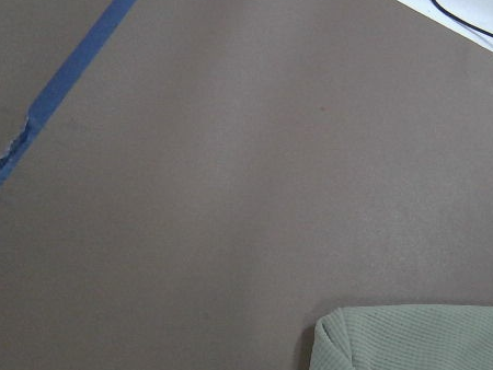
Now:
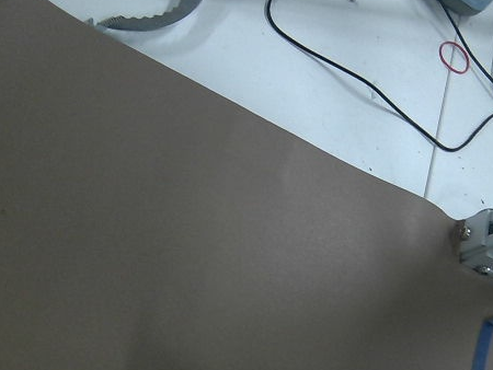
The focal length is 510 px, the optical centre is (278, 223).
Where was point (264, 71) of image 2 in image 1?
hidden
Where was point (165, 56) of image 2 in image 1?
hidden
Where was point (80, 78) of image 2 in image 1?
[353, 14]
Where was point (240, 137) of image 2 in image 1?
[476, 64]
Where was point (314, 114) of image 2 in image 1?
hidden
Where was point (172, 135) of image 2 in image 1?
[426, 59]
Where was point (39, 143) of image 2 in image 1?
[336, 60]
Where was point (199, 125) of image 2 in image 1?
[445, 53]
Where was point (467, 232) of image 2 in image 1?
out of view
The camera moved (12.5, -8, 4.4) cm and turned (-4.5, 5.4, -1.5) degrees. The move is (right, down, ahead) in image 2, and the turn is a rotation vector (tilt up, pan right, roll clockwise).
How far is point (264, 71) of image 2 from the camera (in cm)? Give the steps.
Same point in image 1: hidden, so can't triangulate
Estimated depth ≈ 45.6 cm
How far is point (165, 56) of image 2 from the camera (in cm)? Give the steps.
Same point in image 1: hidden, so can't triangulate
Estimated depth ≈ 41.7 cm
